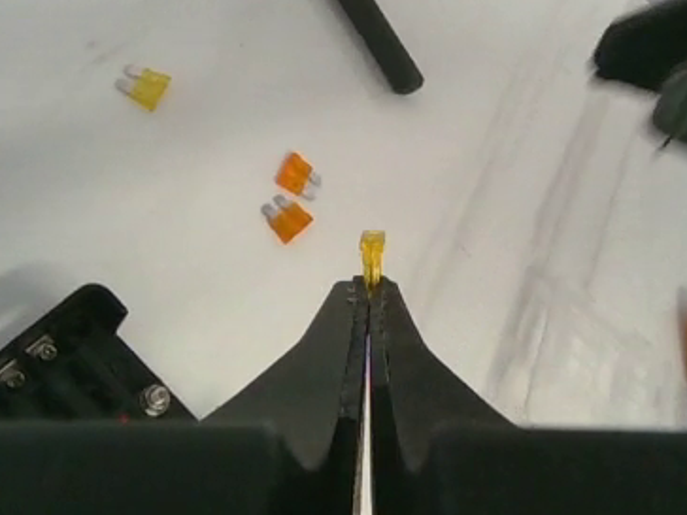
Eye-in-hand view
spatial distance the point at (116, 304) to the point at (87, 117) (centimeters) ... 9
extra depth of the point at (87, 117) over the point at (299, 470) (centimeters) ... 25
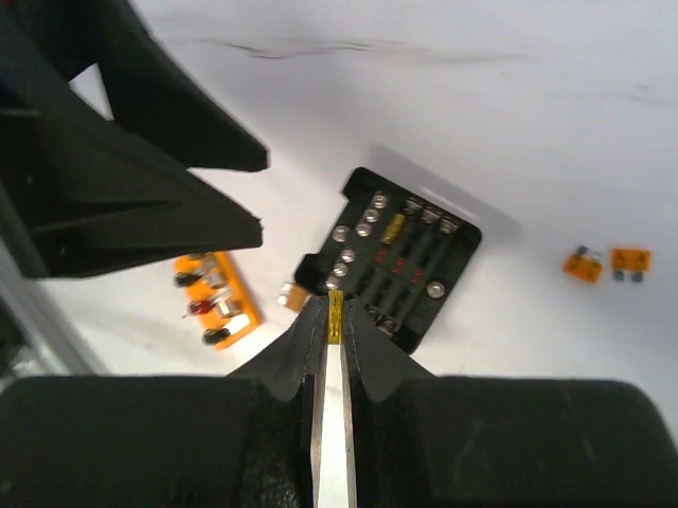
spatial distance the point at (382, 288) to the point at (446, 97) (centimeters) ... 13
extra depth of the point at (382, 288) over the point at (51, 239) (centimeters) ... 10
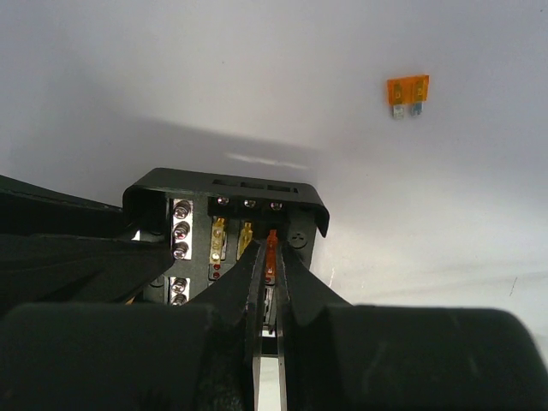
spatial distance the point at (181, 292) to the point at (312, 95) (centimeters) ... 11
extra depth of the point at (84, 124) over the point at (18, 229) (centimeters) ... 3
